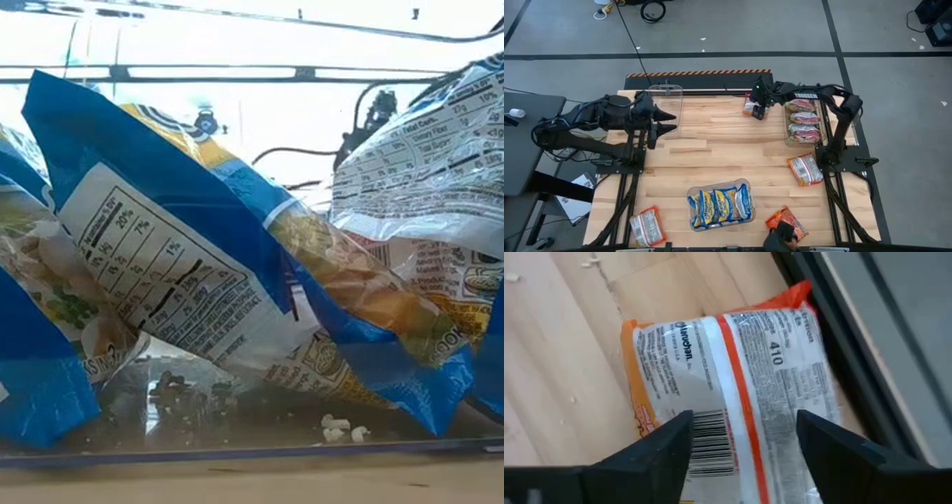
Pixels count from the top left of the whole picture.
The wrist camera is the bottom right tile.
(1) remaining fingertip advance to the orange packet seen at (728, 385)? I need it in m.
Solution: 0.011 m
